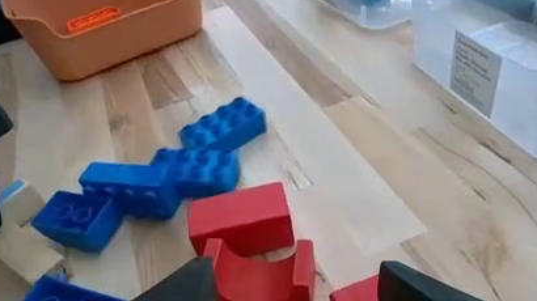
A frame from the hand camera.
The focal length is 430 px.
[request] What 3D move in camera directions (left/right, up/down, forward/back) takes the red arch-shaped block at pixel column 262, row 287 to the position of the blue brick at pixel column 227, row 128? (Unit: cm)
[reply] 2.8cm left, then 10.5cm up, then 9.4cm forward
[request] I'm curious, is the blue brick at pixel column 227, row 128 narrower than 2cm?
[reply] No
